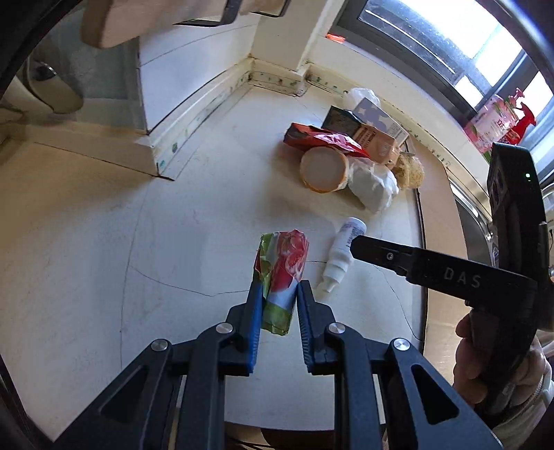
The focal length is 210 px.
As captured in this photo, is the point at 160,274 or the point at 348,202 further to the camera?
the point at 348,202

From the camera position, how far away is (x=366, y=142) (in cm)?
22.6

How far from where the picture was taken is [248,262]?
17.6 cm

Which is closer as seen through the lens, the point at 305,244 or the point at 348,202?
the point at 305,244

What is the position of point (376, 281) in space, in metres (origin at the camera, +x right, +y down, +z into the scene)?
(0.105, 0.050, 0.205)

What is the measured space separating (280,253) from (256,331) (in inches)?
2.02

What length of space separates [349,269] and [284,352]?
102mm

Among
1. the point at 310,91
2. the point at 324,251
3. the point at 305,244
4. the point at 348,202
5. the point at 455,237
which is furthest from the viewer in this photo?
the point at 310,91

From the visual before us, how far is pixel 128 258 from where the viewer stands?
0.146 metres

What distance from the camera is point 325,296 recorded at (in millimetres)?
182

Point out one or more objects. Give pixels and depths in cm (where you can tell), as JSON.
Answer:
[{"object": "sink", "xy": [474, 222]}, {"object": "white counter", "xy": [104, 260], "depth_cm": 13.8}]

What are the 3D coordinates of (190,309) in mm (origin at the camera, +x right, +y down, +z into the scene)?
(-65, 57, 147)

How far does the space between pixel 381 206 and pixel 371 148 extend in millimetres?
71

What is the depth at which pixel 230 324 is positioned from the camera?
0.078 metres

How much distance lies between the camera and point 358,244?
157 millimetres

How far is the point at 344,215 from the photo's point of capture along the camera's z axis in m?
0.229

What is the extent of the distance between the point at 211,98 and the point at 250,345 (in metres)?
0.264

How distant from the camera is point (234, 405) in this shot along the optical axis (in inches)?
4.85
